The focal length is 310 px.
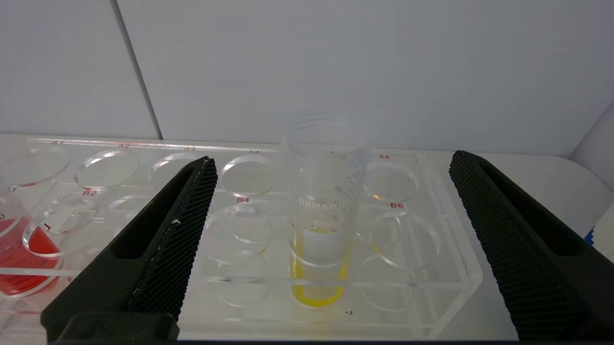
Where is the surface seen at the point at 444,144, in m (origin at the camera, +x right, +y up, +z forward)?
(0.129, 0.031, 0.297)

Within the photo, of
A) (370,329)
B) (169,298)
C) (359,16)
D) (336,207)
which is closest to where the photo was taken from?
(169,298)

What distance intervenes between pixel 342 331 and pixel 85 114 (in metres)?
0.281

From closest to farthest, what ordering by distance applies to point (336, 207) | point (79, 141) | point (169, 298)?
point (169, 298), point (336, 207), point (79, 141)

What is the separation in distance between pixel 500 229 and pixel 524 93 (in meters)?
0.226

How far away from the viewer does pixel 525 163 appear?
0.292m

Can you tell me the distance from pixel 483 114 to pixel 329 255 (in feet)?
0.744

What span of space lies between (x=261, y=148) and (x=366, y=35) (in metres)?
0.130

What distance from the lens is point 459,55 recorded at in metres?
0.239

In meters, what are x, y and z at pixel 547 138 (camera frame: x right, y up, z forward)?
(0.224, 0.036, 0.292)

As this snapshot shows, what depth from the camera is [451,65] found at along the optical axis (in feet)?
0.803

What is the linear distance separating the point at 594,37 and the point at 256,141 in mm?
278

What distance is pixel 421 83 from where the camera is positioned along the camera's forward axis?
0.255 metres

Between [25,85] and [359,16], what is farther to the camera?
[25,85]

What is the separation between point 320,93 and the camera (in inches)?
10.28

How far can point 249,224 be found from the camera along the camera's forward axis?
0.670 ft

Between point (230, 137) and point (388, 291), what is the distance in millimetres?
194

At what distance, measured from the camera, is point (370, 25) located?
0.224 m

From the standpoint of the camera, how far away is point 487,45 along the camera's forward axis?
23.5 centimetres

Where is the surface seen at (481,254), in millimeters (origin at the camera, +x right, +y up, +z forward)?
(119, -53, 214)

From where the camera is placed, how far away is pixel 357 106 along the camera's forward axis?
0.885 feet

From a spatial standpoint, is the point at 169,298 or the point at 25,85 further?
the point at 25,85
